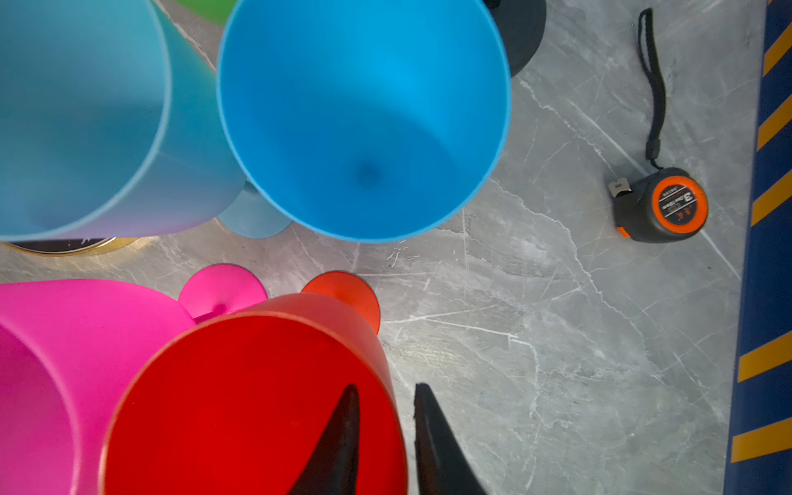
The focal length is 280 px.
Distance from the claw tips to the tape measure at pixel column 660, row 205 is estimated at 0.269 m.
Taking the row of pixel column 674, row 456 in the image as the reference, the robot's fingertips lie above it.
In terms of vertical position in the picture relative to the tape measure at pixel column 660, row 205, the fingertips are further down.
